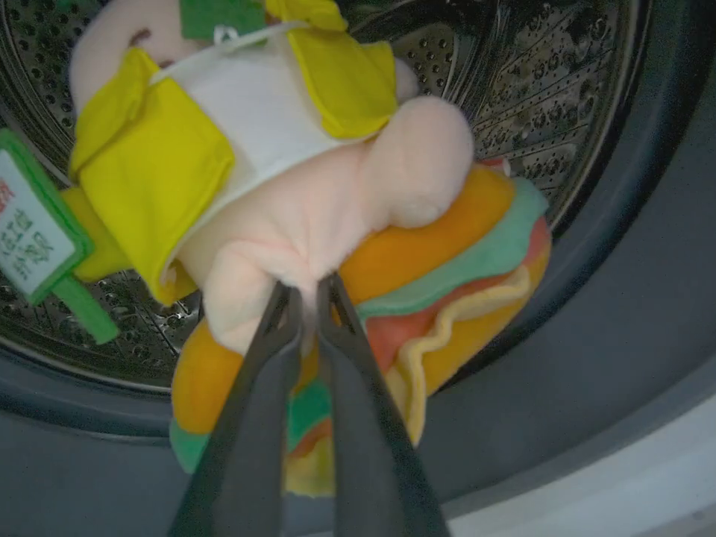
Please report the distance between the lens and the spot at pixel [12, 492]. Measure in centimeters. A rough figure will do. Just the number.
14
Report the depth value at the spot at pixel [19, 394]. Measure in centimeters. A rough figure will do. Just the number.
17
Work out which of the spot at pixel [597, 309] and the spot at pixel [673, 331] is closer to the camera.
spot at pixel [673, 331]
